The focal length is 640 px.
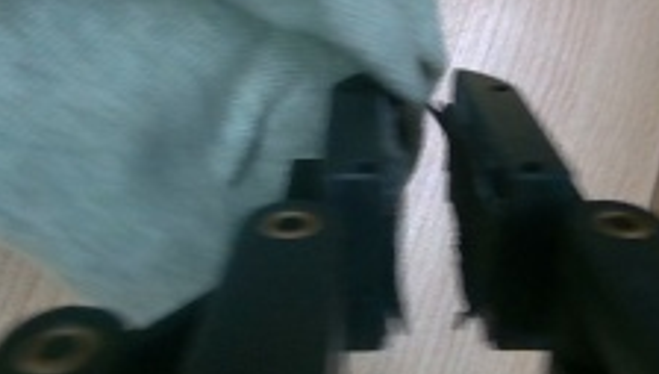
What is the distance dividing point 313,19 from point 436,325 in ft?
0.225

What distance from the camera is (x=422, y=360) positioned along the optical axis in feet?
0.411

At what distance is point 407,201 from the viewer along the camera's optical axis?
0.404 ft

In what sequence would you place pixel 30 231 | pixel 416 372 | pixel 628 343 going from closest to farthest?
1. pixel 628 343
2. pixel 30 231
3. pixel 416 372

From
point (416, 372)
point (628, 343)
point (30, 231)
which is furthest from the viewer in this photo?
point (416, 372)

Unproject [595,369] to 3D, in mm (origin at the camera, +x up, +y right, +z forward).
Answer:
(-18, 27, 63)

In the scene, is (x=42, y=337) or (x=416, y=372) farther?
(x=416, y=372)

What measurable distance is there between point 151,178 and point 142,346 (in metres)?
0.030

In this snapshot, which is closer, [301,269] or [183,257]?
[301,269]

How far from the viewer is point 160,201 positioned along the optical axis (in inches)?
3.45

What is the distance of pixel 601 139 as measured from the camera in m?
0.134

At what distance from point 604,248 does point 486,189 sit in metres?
0.017

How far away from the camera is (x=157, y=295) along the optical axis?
0.287 ft

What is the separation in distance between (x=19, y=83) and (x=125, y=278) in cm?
3.0

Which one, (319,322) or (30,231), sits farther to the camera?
(30,231)

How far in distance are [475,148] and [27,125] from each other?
59 millimetres

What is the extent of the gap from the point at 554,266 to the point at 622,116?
3.05 inches

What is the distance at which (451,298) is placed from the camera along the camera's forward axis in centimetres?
12.6

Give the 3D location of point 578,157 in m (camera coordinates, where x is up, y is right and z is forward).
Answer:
(0.006, 0.053, 0.133)

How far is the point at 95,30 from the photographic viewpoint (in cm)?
8.8

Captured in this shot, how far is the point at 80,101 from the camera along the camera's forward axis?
89 mm

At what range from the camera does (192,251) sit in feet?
0.293

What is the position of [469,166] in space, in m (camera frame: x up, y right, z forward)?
(0.003, 0.018, 0.083)
